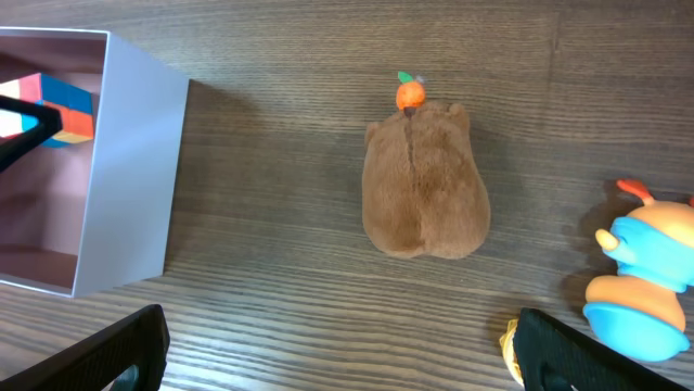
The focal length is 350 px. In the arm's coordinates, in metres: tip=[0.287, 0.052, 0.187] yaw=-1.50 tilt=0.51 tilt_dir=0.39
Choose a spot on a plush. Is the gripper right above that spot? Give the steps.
Plush: at (425, 200)
Spot straight below the gripper: (381, 255)
Offset right in the picture ≈ 0.028 m
Offset up in the picture ≈ 0.037 m
Picture right, in the arm's axes = (cos(yaw), sin(yaw)) = (cos(-1.50), sin(-1.50)) = (0.071, -0.997)
Picture up, in the arm's axes = (-sin(yaw), cos(yaw)) = (0.997, 0.071)
Move = offset right × picture right + offset up × picture up = 0.028 × (0.071, -0.997) + 0.037 × (0.997, 0.071) = (0.039, -0.025) m
Goal = tip + move = (0.287, 0.052) + (0.039, -0.025) = (0.326, 0.027) m
Distance to move = √(0.039² + (-0.025)²) = 0.046 m
Lined up (within 0.02 m)? 0.046 ≥ 0.02, so no
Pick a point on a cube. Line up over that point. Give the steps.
Cube: at (39, 88)
Spot straight below the gripper: (381, 255)
Offset right in the picture ≈ -0.299 m
Offset up in the picture ≈ 0.136 m
Picture right, in the arm's axes = (cos(yaw), sin(yaw)) = (cos(-1.50), sin(-1.50)) = (0.071, -0.997)
Picture up, in the arm's axes = (-sin(yaw), cos(yaw)) = (0.997, 0.071)
Move = offset right × picture right + offset up × picture up = -0.299 × (0.071, -0.997) + 0.136 × (0.997, 0.071) = (0.114, 0.308) m
Goal = tip + move = (0.287, 0.052) + (0.114, 0.308) = (0.401, 0.360) m
Distance to move = √(0.114² + 0.308²) = 0.328 m
Lined up before the move (within 0.02 m)? 0.328 ≥ 0.02, so no
